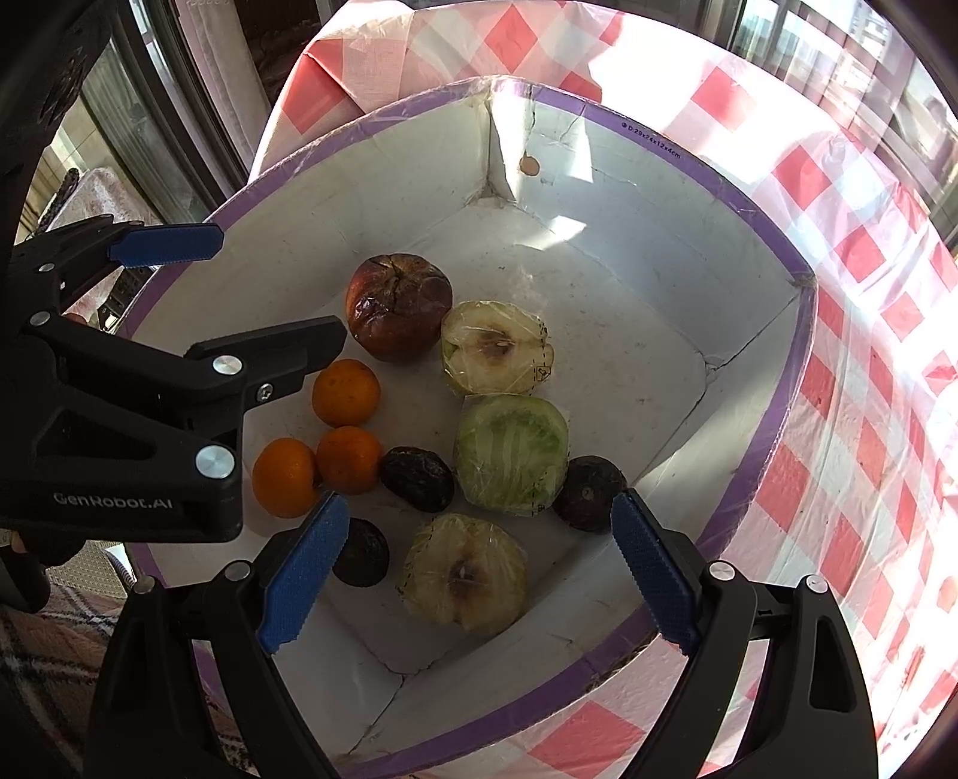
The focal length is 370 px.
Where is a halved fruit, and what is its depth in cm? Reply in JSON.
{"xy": [497, 347], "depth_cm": 20.1}
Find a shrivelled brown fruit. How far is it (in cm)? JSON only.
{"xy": [397, 296], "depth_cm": 18.9}
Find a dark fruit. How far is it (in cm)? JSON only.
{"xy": [584, 504], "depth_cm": 17.7}
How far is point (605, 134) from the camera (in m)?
0.175
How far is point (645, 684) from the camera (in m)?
0.160
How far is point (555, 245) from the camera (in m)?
0.264
